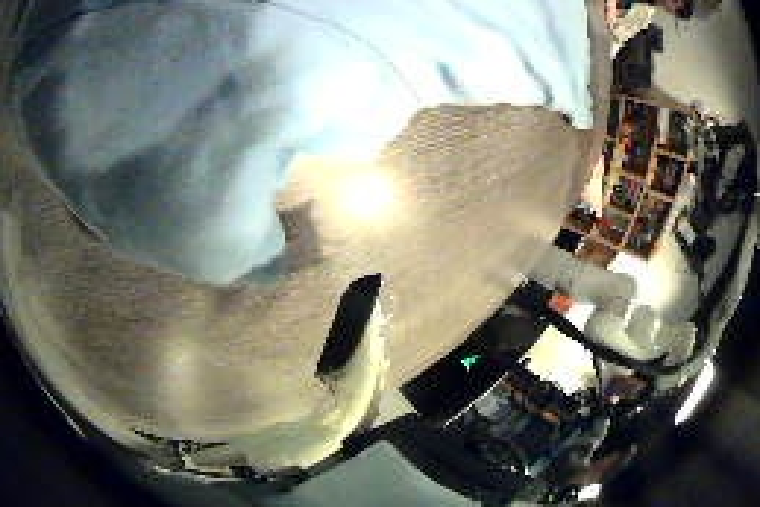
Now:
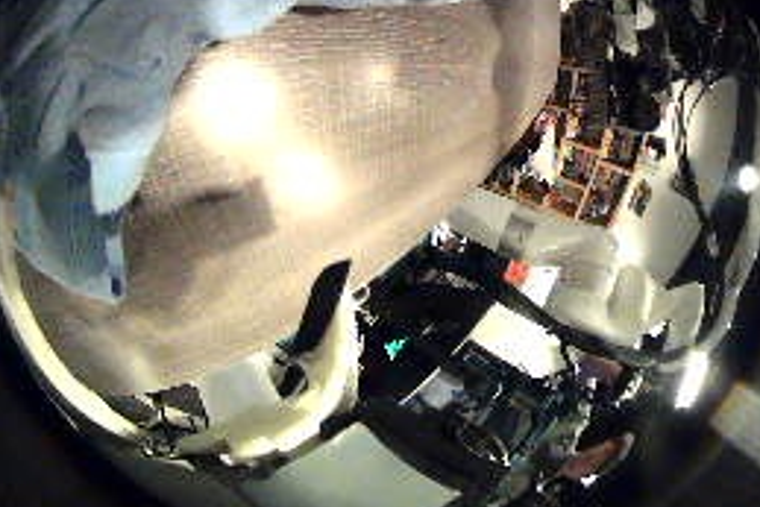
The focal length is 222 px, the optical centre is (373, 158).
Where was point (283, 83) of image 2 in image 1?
[500, 251]
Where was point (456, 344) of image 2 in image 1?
[517, 358]
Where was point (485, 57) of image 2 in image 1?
[565, 179]
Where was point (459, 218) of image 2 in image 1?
[526, 265]
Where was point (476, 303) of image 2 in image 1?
[533, 329]
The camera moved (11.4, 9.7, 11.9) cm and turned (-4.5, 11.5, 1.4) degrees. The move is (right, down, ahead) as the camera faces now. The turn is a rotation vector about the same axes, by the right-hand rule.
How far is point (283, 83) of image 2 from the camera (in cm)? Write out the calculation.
Same point in image 1: (500, 251)
Lens distortion: too large to triangulate
Depth ≈ 8.0 cm
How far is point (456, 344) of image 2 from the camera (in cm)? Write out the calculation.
Same point in image 1: (517, 358)
Lens distortion: too large to triangulate
Depth ≈ 26.6 cm
